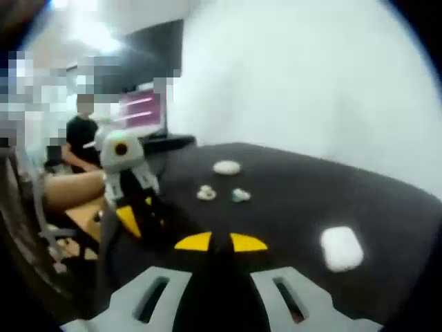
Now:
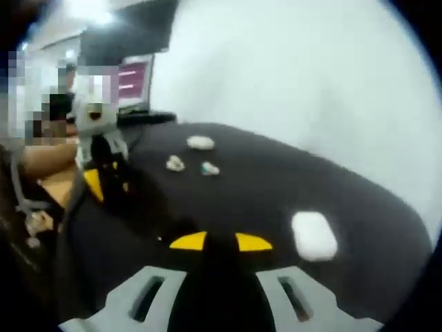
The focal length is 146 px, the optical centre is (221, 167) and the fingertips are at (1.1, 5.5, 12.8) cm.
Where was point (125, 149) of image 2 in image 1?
[155, 183]
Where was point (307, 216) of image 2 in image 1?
[336, 230]
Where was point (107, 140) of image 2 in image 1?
[136, 175]
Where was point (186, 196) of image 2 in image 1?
[222, 225]
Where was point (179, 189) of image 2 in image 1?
[211, 218]
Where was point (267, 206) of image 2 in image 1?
[299, 225]
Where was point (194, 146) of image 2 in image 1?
[222, 173]
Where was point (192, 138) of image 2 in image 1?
[219, 164]
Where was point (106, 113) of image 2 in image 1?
[132, 147]
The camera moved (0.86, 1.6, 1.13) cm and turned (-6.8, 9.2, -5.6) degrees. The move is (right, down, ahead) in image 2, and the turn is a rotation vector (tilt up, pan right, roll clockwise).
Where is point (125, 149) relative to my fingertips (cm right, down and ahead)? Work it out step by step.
Match in image 1: (155, 183)
Lens distortion: too large to triangulate
Estimated depth ~ 19.6 cm
Right of the camera ~ -15.3 cm
Down from the camera ~ -2.8 cm
From the fingertips = (right, down, depth) - fingertips = (-15.3, -2.8, 19.6) - (1.1, 5.5, 12.8) = (-16.4, -8.3, 6.8) cm
Between the fingers? no
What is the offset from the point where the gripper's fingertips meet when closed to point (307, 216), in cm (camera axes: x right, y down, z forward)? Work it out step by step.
Match in image 1: (336, 230)
Lens distortion: too large to triangulate
Estimated depth ~ 13.3 cm
Right of the camera ~ 9.4 cm
Down from the camera ~ 5.4 cm
From the fingertips = (right, down, depth) - fingertips = (9.4, 5.4, 13.3) - (1.1, 5.5, 12.8) = (8.3, -0.1, 0.5) cm
Between the fingers? no
